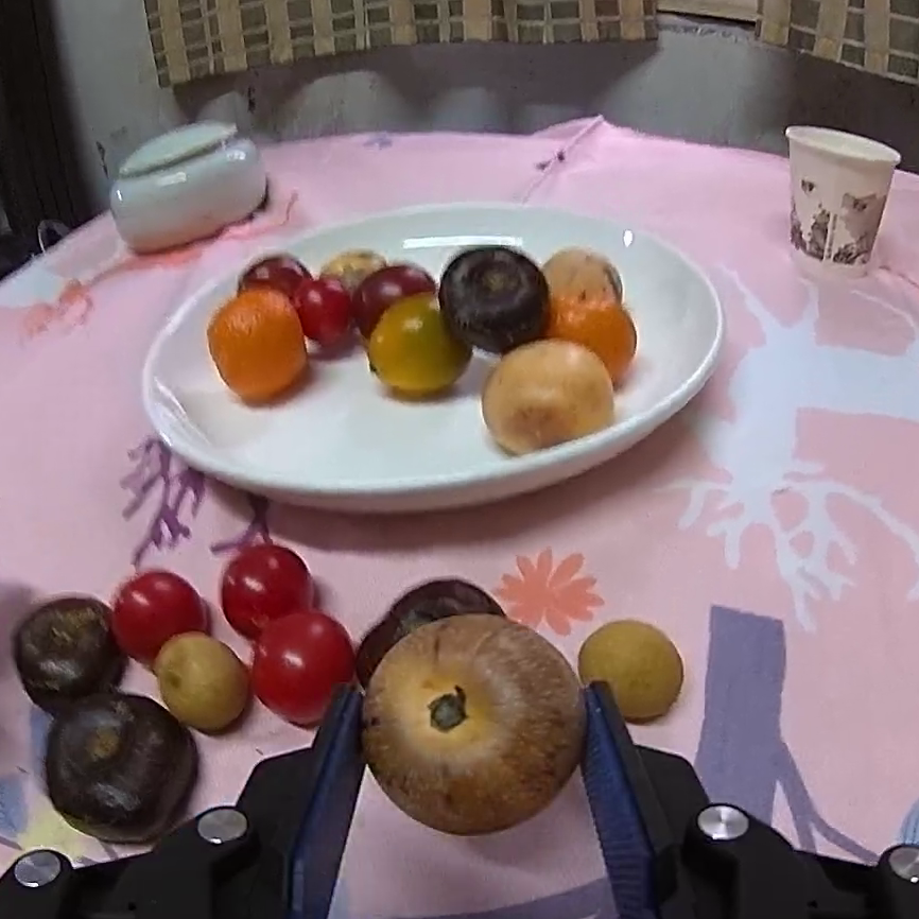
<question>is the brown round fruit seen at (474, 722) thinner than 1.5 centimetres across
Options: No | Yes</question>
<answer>No</answer>
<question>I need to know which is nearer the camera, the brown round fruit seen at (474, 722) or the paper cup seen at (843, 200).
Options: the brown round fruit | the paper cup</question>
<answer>the brown round fruit</answer>
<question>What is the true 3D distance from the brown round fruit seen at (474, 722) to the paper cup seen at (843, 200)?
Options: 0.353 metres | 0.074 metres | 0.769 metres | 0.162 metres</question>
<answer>0.353 metres</answer>
